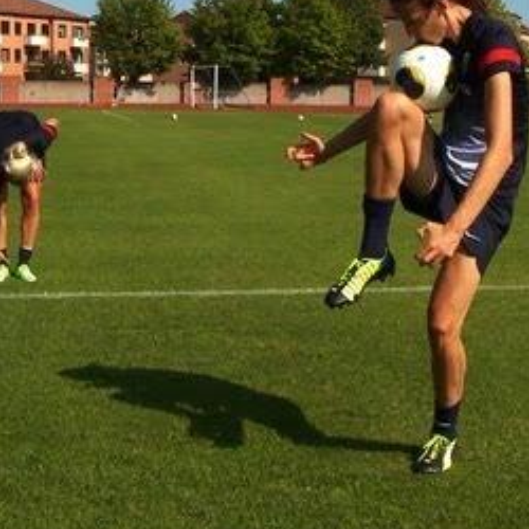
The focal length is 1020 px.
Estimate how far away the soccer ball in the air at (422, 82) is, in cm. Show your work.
Edges: (428, 44), (428, 112)
Actual span ≈ 26.9 cm
Span in the image = 112 - 44 = 68 px
Depth = focal length · actual span / span in the image = 1020 · 26.9 / 68 = 403.5 cm
